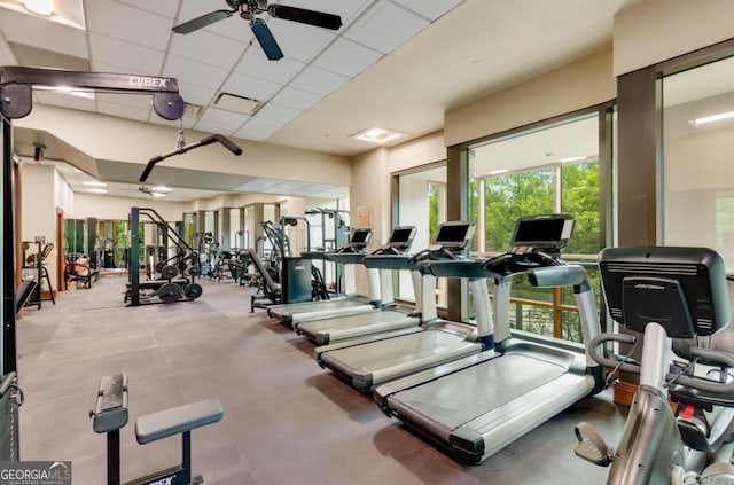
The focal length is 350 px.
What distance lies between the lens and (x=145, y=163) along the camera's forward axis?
231 inches

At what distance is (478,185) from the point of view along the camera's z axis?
7840mm

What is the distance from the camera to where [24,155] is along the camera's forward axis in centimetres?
620

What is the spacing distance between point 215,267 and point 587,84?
12.4 m

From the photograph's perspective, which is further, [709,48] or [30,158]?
[30,158]

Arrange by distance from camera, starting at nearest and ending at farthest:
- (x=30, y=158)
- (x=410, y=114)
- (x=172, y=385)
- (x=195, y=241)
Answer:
(x=172, y=385), (x=410, y=114), (x=30, y=158), (x=195, y=241)

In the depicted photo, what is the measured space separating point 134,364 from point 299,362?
192 cm

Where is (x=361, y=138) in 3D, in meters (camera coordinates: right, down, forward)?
(-0.10, -2.08, 6.88)

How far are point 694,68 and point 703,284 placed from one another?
271 centimetres

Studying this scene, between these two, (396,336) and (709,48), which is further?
(396,336)

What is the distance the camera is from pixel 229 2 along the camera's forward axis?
2.50 m

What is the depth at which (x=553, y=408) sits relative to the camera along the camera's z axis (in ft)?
8.44

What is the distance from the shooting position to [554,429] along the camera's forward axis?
8.67 feet

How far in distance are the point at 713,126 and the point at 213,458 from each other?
5254 millimetres

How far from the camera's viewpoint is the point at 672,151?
3.38 meters

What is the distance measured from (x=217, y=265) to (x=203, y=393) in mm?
9694

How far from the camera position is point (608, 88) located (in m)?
3.67

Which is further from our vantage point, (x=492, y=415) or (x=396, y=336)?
(x=396, y=336)

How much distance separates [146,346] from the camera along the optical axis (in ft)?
15.4

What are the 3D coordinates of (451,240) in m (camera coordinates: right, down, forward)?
(1.04, -0.03, 4.25)

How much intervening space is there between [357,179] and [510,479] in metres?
6.90

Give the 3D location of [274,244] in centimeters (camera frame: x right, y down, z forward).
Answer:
(-233, 6, 871)

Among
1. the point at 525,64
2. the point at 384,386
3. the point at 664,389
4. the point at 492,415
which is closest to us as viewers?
the point at 664,389
